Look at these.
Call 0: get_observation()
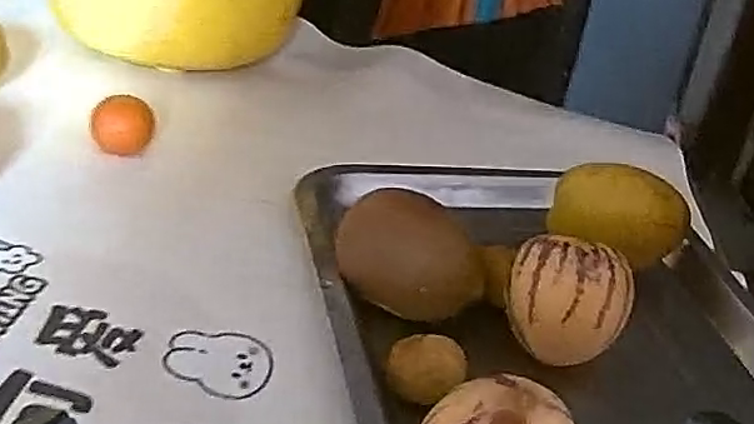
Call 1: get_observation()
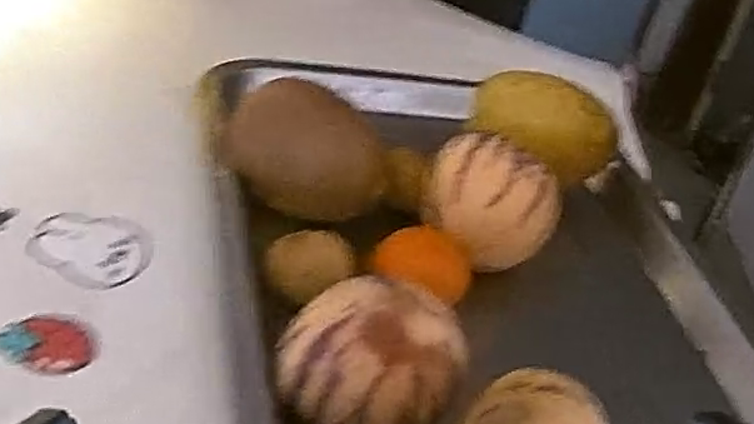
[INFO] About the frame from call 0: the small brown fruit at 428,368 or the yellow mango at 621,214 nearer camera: The small brown fruit.
